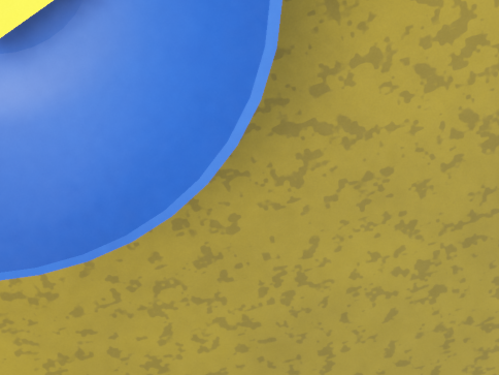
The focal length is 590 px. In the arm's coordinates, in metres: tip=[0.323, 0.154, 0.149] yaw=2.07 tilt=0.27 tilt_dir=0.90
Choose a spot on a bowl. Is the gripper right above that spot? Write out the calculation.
Bowl: at (51, 92)
Going straight down, the gripper lands at: (226, 90)
Gap right in the image ≈ -0.059 m
Gap up in the image ≈ 0.007 m
Image right, in the arm's axes = (cos(yaw), sin(yaw)) = (cos(2.07), sin(2.07)) = (-0.479, 0.878)
Image up, in the arm's axes = (-sin(yaw), cos(yaw)) = (-0.878, -0.479)
Move = gap right · image right + gap up · image up = -0.059 · (-0.479, 0.878) + 0.007 · (-0.878, -0.479) = (0.022, -0.055) m
Target = tip + move = (0.323, 0.154) + (0.022, -0.055) = (0.345, 0.099) m
Distance to move = √(0.022² + (-0.055)²) = 0.059 m
Lined up (within 0.02 m)? 0.059 ≥ 0.02, so no
